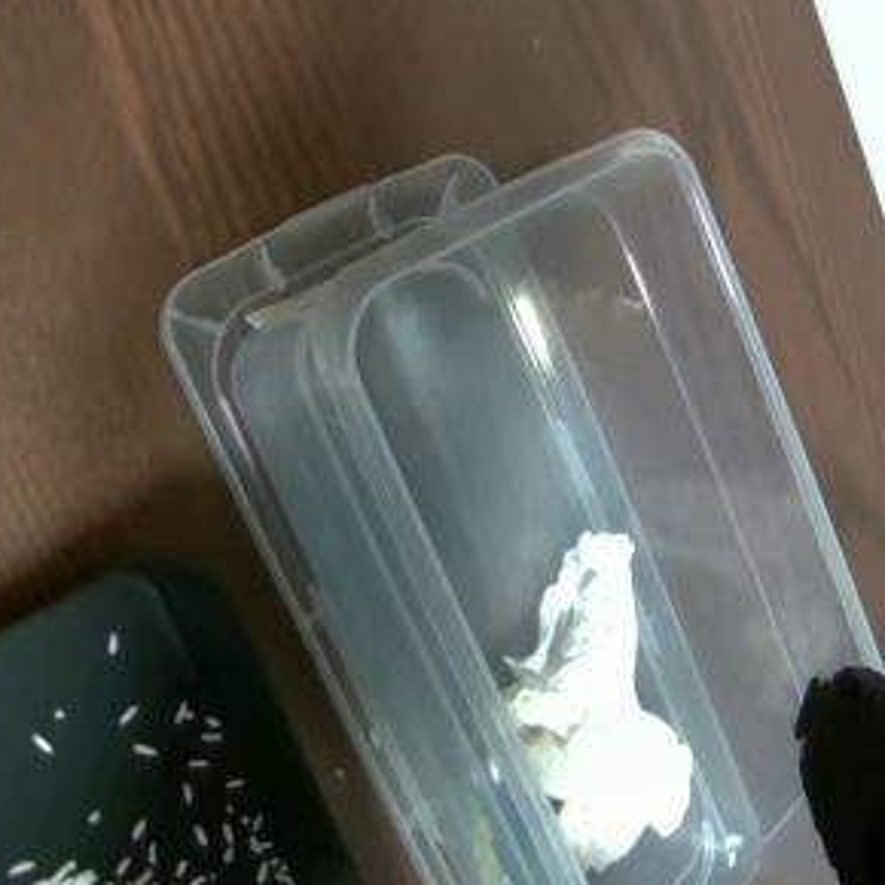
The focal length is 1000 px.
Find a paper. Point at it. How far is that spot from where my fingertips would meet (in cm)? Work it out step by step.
Where the fingertips would meet: pixel (345, 723), depth ≈ 9.5 cm
Paper: pixel (608, 706), depth ≈ 35.2 cm
Forward = object depth - fingertip depth = 35.2 - 9.5 = 25.7 cm
Right of the fingertips ≈ 9.1 cm
Down from the fingertips ≈ 8.5 cm
Total distance = √(forward² + right² + down²) = √(25.7² + 9.1² + 8.5²) = 28.6 cm
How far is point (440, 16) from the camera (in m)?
0.380
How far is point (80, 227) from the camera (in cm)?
31.0
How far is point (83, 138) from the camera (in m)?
0.312
